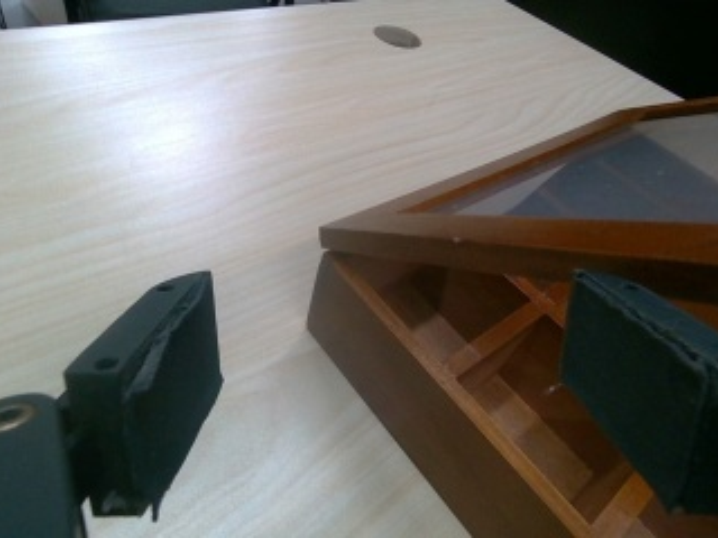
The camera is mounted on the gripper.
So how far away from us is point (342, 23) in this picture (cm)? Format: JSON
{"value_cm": 48.2}

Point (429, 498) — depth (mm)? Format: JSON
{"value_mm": 190}

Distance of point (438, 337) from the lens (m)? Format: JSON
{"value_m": 0.239}

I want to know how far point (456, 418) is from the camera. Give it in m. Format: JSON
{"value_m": 0.167}

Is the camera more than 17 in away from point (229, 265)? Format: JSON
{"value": false}

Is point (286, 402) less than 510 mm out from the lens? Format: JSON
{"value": true}

